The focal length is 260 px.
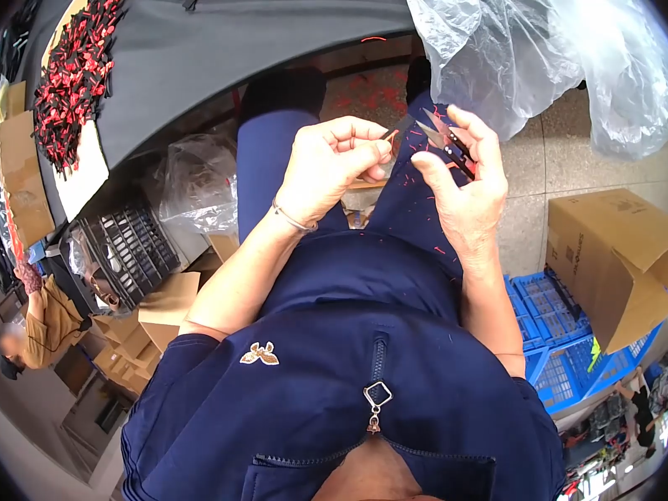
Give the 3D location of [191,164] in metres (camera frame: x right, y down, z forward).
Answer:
(-0.448, -0.267, 0.685)

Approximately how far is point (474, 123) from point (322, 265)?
0.736ft

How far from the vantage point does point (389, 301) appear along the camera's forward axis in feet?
0.906

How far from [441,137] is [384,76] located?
0.775 m

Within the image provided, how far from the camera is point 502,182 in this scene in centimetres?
17.5

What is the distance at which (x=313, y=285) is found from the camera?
29.2 centimetres

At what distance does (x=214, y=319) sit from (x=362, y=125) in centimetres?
26.9

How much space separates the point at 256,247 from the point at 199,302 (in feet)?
0.381

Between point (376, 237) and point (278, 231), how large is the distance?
0.495ft

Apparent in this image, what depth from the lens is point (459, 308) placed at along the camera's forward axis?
12.34 inches

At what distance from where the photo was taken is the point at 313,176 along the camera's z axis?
215 mm

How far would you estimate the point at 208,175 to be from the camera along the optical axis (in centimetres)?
74.7

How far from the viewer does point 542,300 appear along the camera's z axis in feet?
2.952

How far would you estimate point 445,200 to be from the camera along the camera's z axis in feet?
0.663

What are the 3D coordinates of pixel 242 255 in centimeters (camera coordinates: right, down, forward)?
(-9.4, 0.5, 25.4)

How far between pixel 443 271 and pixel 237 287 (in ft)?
0.864

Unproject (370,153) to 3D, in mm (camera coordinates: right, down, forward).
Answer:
(31, -83, 208)

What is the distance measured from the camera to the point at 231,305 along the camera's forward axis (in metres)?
0.273
